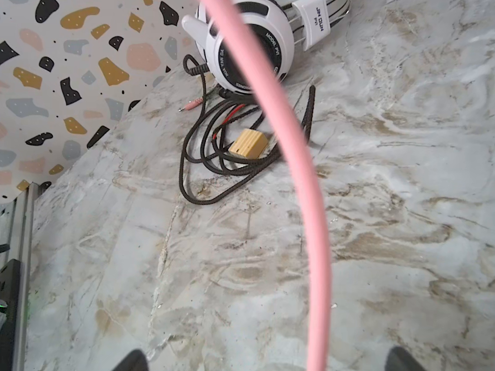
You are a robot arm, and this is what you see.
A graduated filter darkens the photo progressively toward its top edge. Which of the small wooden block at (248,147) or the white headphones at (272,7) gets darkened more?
the white headphones

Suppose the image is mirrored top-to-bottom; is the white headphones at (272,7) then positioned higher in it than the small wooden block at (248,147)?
no

